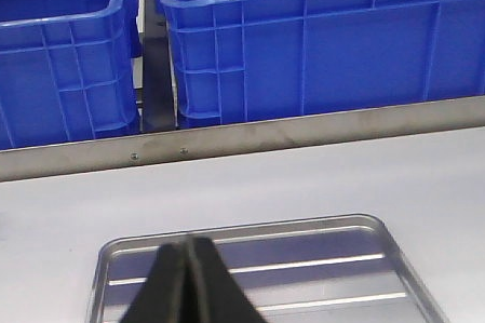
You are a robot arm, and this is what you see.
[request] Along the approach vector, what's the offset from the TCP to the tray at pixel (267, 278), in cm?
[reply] Approx. 24.6 centimetres
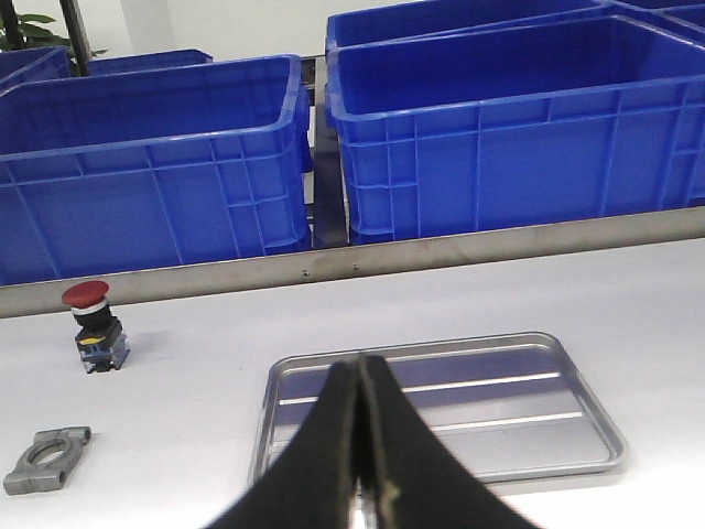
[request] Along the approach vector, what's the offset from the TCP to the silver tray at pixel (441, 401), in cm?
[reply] Approx. 24.1 centimetres
